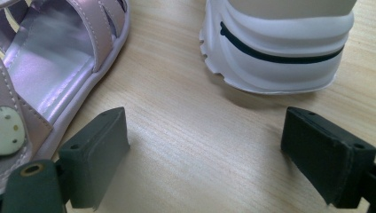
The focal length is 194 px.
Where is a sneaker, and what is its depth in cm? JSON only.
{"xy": [276, 49], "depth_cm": 8.8}
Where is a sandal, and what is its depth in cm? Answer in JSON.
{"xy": [57, 74], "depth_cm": 11.0}
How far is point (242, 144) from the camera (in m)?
0.103
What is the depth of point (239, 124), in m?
0.108
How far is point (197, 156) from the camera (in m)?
0.100
